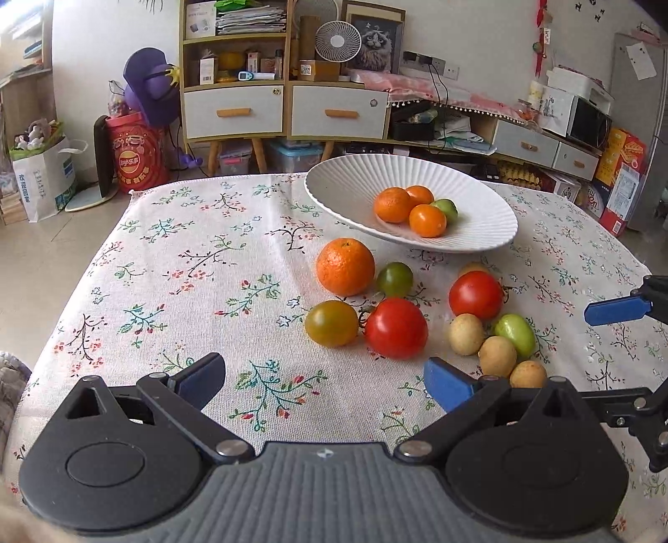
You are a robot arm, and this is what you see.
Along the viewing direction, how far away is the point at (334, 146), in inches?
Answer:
44.6 inches
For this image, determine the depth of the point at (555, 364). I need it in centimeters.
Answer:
17.6 centimeters
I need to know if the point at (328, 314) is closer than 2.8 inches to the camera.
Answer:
no
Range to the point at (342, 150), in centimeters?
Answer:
115.4 centimeters
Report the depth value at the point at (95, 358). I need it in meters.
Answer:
0.160 meters
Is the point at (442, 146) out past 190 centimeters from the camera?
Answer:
no
